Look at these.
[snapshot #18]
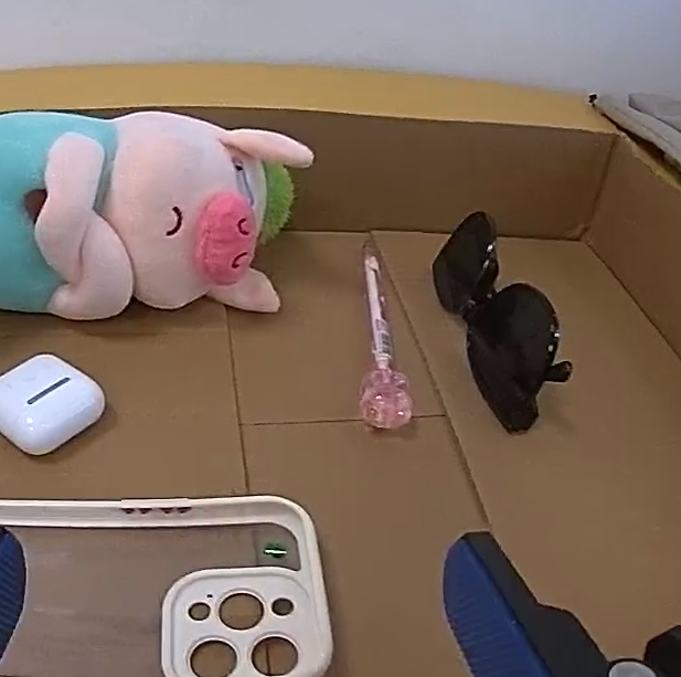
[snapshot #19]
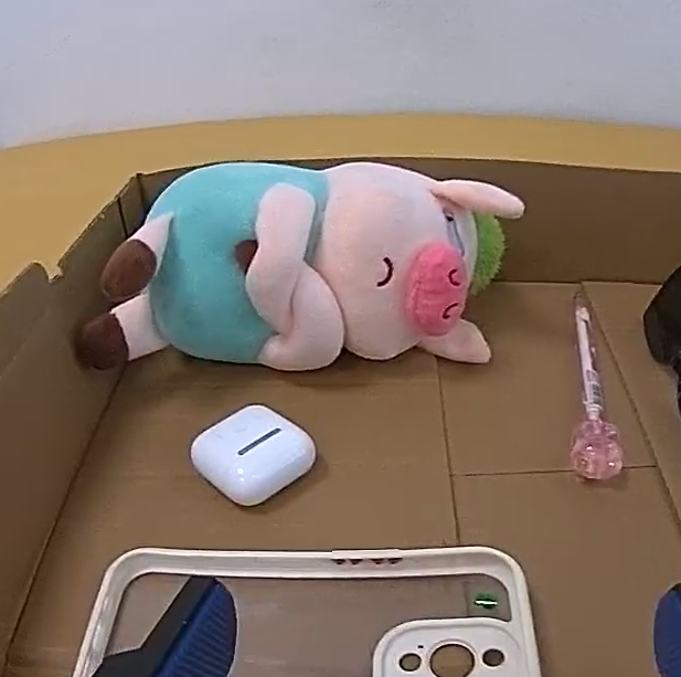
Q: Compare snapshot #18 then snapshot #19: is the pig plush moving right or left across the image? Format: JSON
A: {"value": "right"}
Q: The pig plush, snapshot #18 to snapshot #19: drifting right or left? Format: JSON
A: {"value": "right"}
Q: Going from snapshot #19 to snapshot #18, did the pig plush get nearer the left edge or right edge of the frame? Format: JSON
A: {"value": "left edge"}
